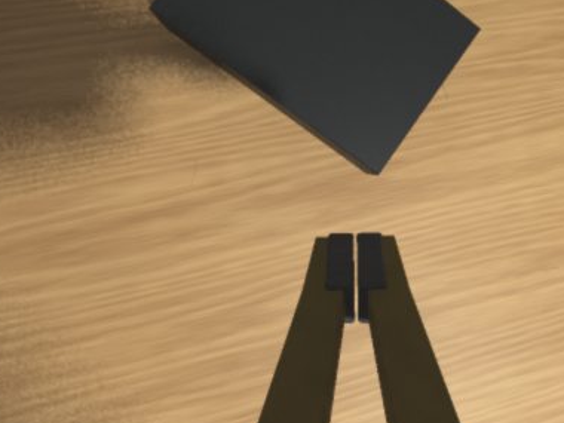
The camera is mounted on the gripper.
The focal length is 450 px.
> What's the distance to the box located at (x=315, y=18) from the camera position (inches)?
Approximately 7.2 in.
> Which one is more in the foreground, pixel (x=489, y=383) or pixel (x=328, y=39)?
Pixel (x=328, y=39), it seems.
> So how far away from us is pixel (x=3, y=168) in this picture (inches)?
About 8.8 in from the camera.
